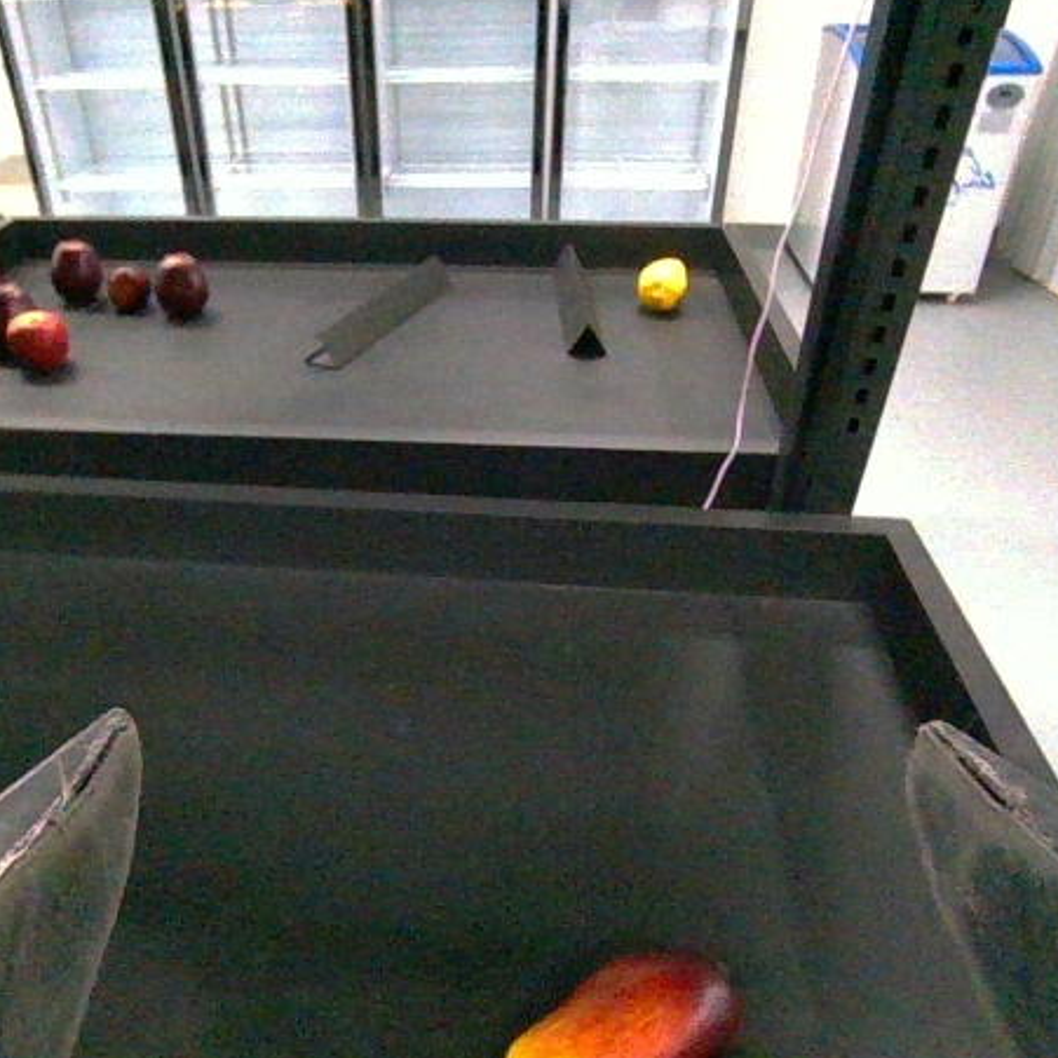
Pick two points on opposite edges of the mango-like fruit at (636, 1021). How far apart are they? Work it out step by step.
Actual span ≈ 9.8 cm
Edges: (540, 1021), (740, 1021)
Apparent span = 740 - 540 = 200 px
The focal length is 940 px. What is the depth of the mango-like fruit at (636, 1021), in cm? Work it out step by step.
Distance = focal length × actual span / apparent span = 940 × 9.8 / 200 = 46.1 cm
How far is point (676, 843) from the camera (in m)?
0.59
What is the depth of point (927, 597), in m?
0.69
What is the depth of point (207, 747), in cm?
65.3
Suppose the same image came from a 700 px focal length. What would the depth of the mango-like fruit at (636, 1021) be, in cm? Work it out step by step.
Distance = focal length × actual span / apparent span = 700 × 9.8 / 200 = 34.3 cm
